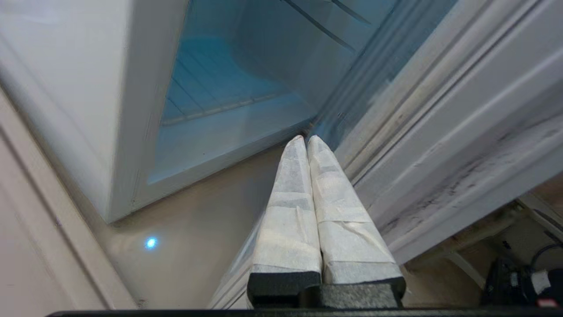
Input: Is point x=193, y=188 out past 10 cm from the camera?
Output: yep
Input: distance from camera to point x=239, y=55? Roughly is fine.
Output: Roughly 49 cm from the viewpoint.
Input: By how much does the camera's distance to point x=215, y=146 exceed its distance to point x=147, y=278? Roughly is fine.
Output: Roughly 8 cm farther from the camera.
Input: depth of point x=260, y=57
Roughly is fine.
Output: Roughly 47 cm from the viewpoint.
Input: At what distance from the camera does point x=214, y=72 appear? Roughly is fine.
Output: The camera is 45 cm from point x=214, y=72.
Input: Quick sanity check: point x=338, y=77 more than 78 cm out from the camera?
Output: nope
